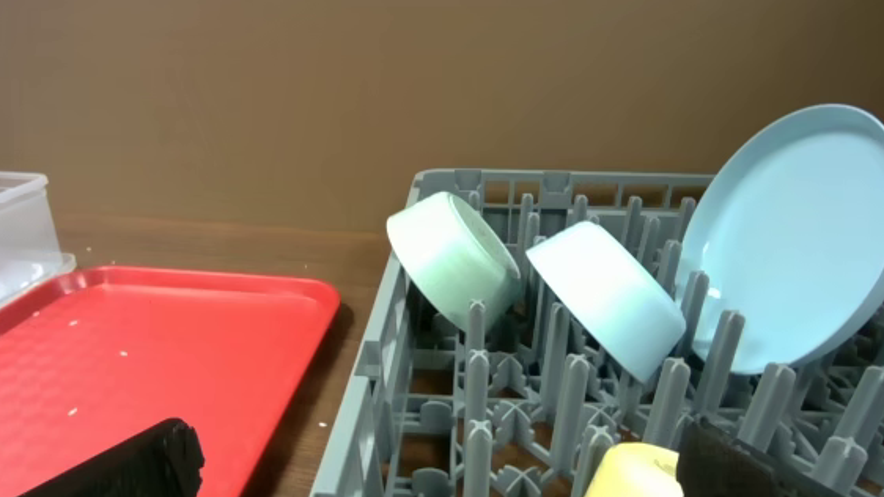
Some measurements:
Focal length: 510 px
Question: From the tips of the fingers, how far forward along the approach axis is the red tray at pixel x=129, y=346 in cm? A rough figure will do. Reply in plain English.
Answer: Still 28 centimetres.

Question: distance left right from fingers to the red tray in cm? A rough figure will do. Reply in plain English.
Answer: Looks like 26 centimetres left.

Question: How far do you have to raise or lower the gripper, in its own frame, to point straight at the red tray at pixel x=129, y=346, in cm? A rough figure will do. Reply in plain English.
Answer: It's 17 centimetres down in the gripper's frame.

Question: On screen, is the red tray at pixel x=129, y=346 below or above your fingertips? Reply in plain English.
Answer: The red tray at pixel x=129, y=346 appears above the fingertips in the picture.

